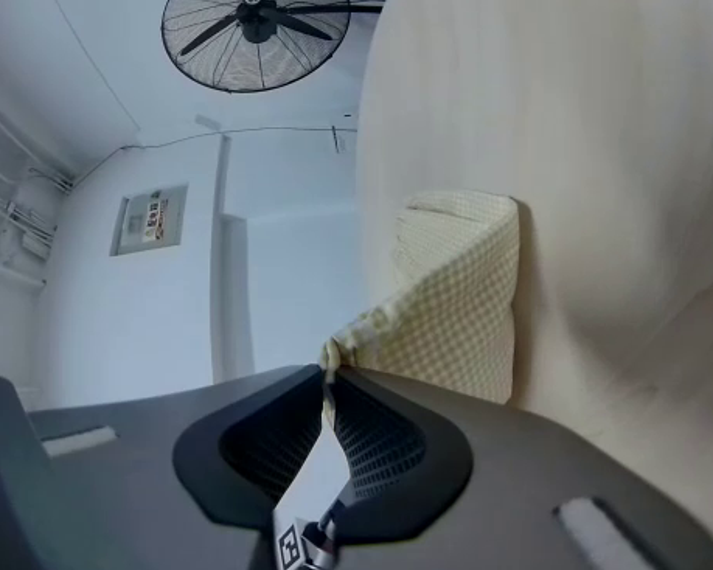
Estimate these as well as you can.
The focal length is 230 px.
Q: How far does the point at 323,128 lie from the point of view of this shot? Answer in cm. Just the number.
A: 134.0
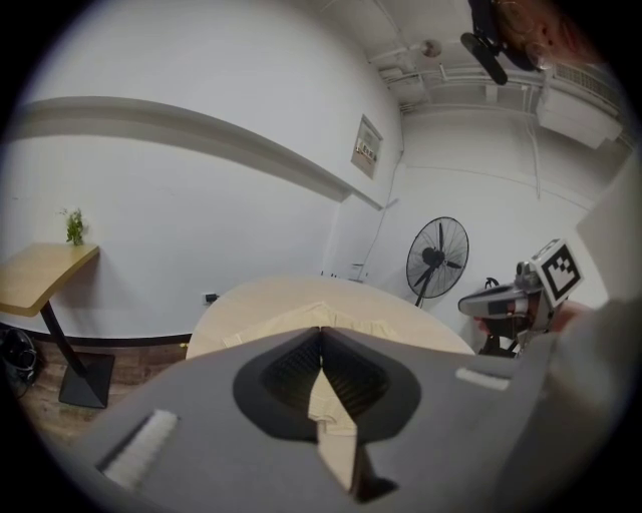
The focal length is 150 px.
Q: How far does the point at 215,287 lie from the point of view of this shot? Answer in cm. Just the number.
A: 88.9
